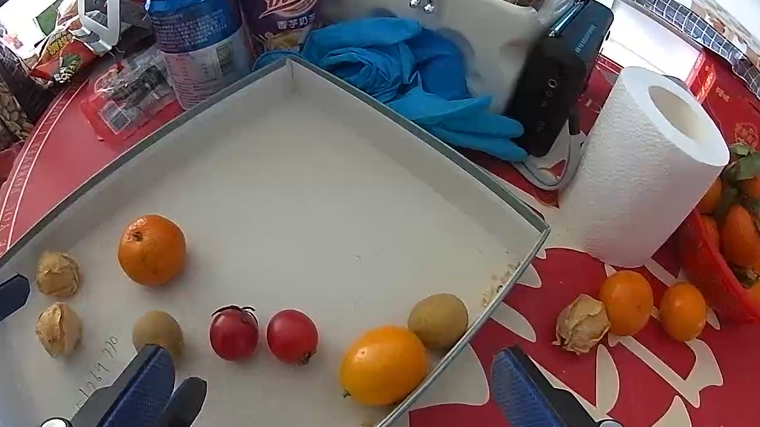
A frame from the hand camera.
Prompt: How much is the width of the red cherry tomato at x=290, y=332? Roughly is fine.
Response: 23 mm

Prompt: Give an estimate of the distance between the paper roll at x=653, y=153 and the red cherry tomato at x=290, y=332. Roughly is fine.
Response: 191 mm

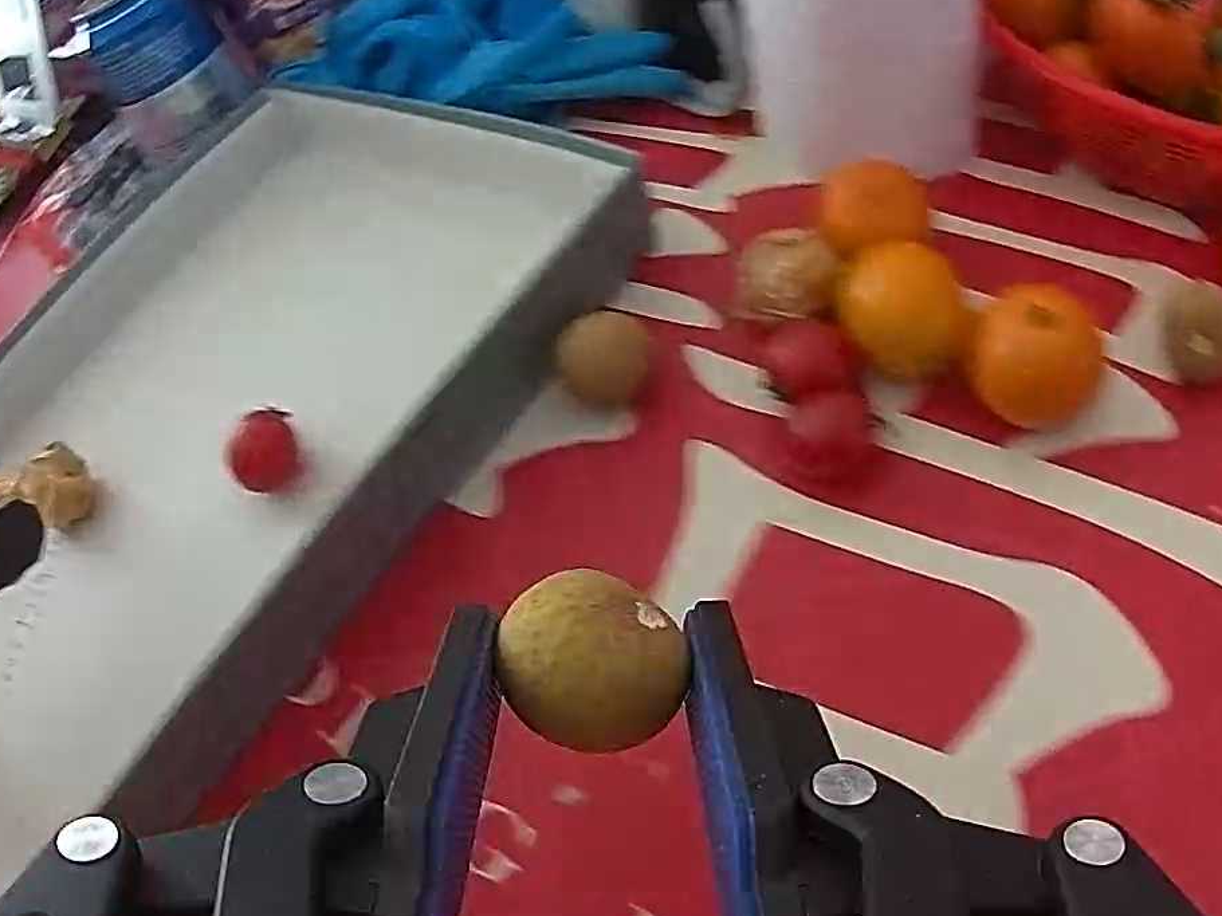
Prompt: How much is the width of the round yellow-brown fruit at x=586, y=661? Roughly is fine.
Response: 26 mm

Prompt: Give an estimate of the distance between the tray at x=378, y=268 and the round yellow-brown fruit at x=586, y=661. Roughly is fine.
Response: 218 mm

